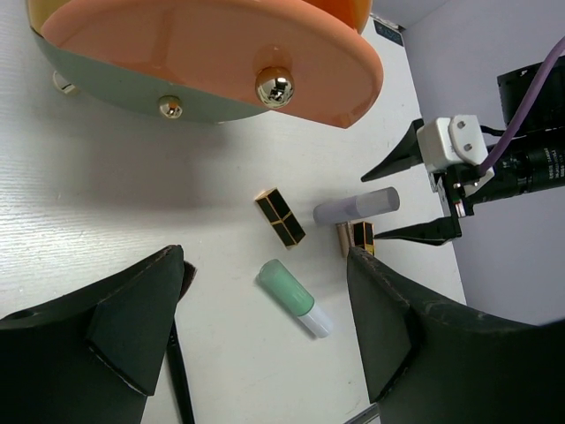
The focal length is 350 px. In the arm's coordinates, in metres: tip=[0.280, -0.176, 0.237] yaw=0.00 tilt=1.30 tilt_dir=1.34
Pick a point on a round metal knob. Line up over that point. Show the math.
Round metal knob: at (274, 83)
Where the gripper would land: (115, 295)
Offset right in the picture: about 0.009 m
Offset up in the picture: about 0.099 m
Picture right, in the arm's axes = (cos(yaw), sin(yaw)) = (cos(0.00), sin(0.00)) = (1.000, 0.000)
Picture up, in the arm's axes = (-sin(yaw), cos(yaw)) = (0.000, 1.000)
Move = offset right * picture right + offset up * picture up = 0.009 * (1.000, 0.000) + 0.099 * (0.000, 1.000) = (0.009, 0.099) m
New position = tip + move = (0.280, -0.176) + (0.009, 0.099) = (0.289, -0.077) m
Distance to move = sqrt(0.009^2 + 0.099^2) = 0.099 m
Already lined up (within 0.02 m)? 0.099 >= 0.02, so no
